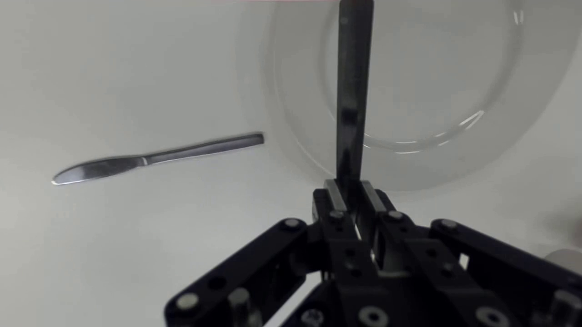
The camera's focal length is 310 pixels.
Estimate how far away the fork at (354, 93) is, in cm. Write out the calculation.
Physical span ≈ 1.4 cm
Endpoints: (337, 93), (367, 94)
Span in pixels = sqrt((367 - 337)^2 + (94 - 93)^2) = 30 px
Depth = focal length * physical span / span in pixels = 310 * 1.4 / 30 = 14.5 cm
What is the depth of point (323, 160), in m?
0.29
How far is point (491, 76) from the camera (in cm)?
28.2
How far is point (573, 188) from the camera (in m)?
0.35
